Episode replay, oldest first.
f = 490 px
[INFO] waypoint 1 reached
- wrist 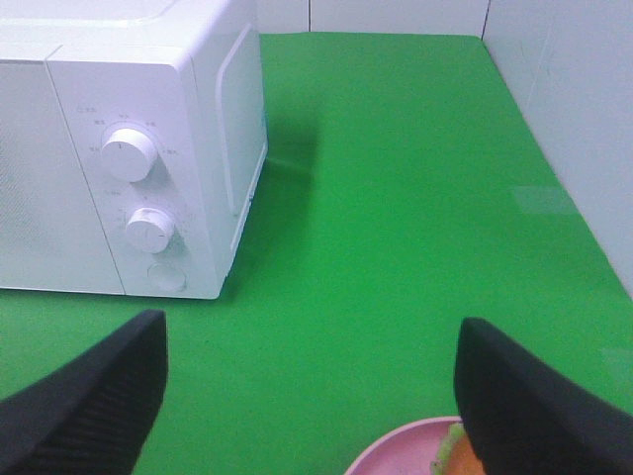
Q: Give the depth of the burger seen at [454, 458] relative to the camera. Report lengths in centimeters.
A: 29.8
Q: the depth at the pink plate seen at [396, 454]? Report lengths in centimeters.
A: 35.8
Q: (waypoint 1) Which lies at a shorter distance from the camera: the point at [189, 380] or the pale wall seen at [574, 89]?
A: point at [189, 380]
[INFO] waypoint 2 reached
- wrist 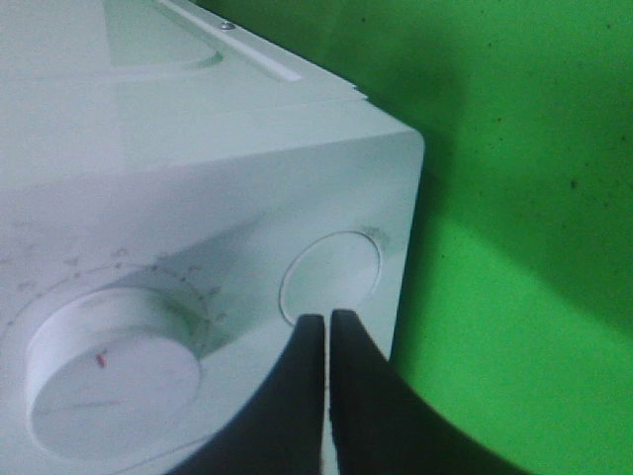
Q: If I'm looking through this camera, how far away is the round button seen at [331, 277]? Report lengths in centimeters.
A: 14.1
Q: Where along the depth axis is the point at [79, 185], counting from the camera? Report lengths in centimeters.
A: 10.0
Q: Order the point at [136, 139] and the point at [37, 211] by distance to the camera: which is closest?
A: point at [37, 211]
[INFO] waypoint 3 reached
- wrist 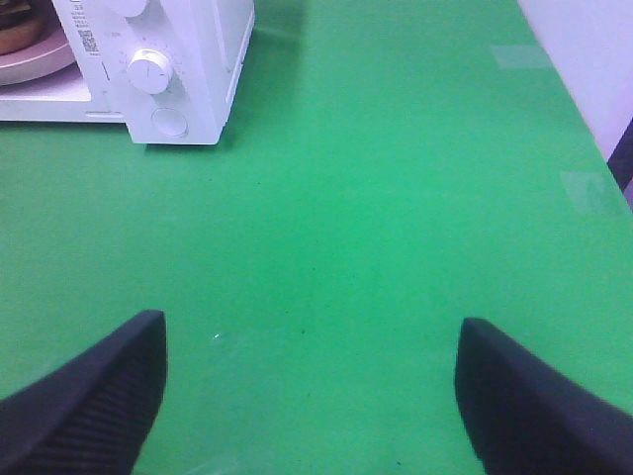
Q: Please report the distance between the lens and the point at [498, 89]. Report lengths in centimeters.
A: 60.0
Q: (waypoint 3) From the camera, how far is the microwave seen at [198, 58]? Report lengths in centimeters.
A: 44.6
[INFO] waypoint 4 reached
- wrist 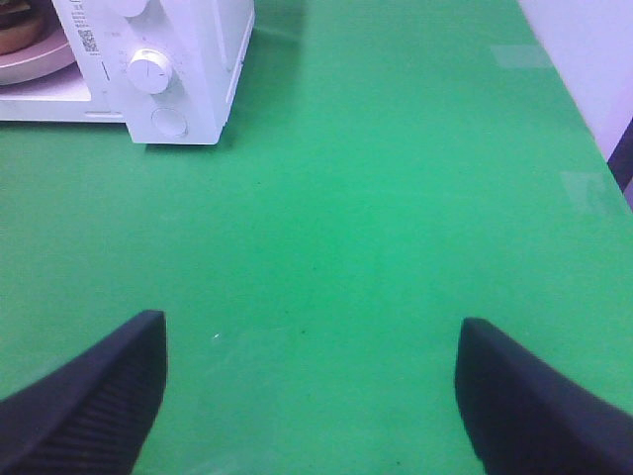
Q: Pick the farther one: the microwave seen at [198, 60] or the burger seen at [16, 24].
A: burger
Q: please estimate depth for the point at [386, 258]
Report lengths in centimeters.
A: 43.5
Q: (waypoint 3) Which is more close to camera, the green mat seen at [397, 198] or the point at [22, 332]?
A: point at [22, 332]
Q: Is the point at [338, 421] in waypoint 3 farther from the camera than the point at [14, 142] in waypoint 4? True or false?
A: false
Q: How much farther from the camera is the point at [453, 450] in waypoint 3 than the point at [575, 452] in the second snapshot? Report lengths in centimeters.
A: 20.2
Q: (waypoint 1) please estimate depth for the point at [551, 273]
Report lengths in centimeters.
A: 51.9
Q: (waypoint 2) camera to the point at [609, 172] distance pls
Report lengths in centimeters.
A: 11.0
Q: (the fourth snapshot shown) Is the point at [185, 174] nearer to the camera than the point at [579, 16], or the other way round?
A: point at [185, 174]
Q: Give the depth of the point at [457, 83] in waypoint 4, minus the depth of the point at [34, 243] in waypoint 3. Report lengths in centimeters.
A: 15.6
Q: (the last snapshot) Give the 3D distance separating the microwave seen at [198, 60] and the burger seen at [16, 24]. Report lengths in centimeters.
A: 22.9
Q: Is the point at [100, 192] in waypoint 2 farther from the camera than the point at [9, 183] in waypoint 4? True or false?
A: false
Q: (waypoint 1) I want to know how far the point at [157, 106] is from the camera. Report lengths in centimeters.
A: 34.9
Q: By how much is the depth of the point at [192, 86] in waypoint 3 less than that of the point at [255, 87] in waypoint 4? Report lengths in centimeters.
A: 14.2
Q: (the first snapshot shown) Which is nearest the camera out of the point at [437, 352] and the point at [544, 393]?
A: point at [544, 393]
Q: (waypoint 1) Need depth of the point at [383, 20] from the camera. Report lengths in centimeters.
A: 103.1
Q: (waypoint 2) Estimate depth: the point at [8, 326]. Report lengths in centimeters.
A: 10.7
